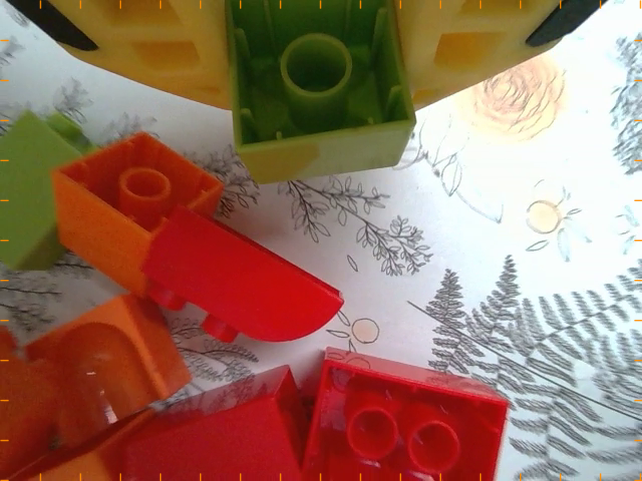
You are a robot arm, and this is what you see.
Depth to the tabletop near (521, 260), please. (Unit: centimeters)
roughly 12.3 cm
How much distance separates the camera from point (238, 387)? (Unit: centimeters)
roughly 11.3 cm
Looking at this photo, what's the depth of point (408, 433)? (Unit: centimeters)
roughly 9.9 cm
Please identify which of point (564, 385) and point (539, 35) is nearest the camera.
point (539, 35)
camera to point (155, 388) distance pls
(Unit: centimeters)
roughly 10.6 cm
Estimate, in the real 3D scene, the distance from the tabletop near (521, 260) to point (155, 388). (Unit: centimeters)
roughly 11.4 cm
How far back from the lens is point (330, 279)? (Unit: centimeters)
roughly 12.4 cm
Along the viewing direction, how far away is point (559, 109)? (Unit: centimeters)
roughly 12.6 cm
